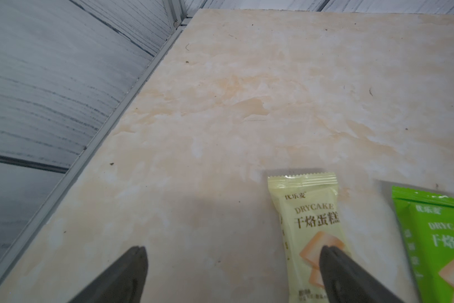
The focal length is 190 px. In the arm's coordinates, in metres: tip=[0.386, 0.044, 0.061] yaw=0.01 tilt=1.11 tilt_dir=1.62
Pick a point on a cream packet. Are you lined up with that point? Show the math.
Cream packet: pixel (308, 220)
Going straight down, the gripper lands at: (230, 260)
Offset right in the image: about 0.057 m
Offset up in the image: about 0.022 m
Image right, in the arm's axes = (cos(yaw), sin(yaw)) = (cos(0.01), sin(0.01)) = (1.000, 0.010)
Image up, in the arm's axes = (-sin(yaw), cos(yaw)) = (-0.010, 1.000)
Move = offset right * image right + offset up * image up = 0.057 * (1.000, 0.010) + 0.022 * (-0.010, 1.000) = (0.057, 0.023) m
Goal = tip + move = (0.386, 0.044) + (0.057, 0.023) = (0.443, 0.067) m
Length of the move = sqrt(0.057^2 + 0.023^2) = 0.061 m
Lined up (within 0.02 m)? 0.061 >= 0.02, so no
